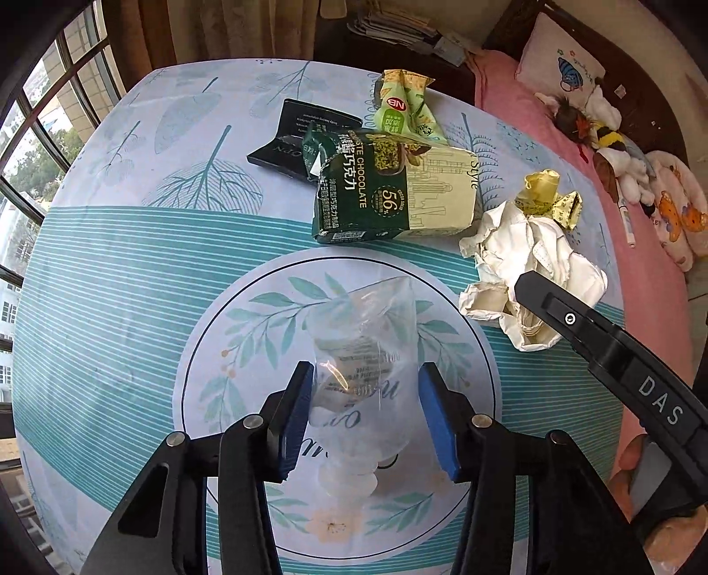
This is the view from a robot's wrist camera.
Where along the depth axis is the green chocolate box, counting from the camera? 13.0 cm
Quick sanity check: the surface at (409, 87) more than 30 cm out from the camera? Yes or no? no
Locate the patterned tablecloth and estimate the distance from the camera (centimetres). (133, 274), 12.6 cm
